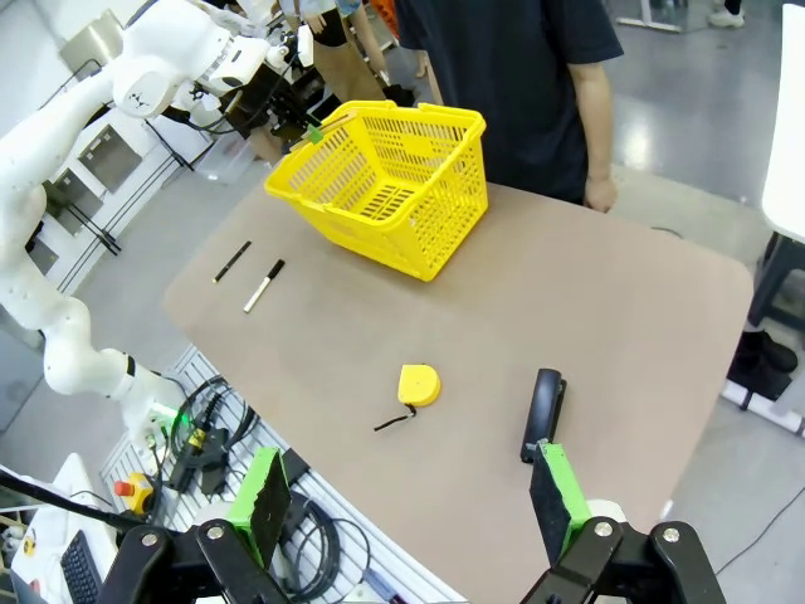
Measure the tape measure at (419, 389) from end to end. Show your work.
Real size ≈ 6.3 cm
Edge pixels: (419, 364), (419, 407)
Size in pixels = 407 - 364 = 43 px
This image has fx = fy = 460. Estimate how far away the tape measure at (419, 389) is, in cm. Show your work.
Distance = focal length * real size / size in pixels = 460 * 6.3 / 43 = 67.4 cm
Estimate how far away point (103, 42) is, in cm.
280.9
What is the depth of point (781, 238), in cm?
104.4
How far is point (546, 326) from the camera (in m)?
0.636
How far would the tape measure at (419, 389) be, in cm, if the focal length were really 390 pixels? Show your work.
Distance = focal length * real size / size in pixels = 390 * 6.3 / 43 = 57.1 cm
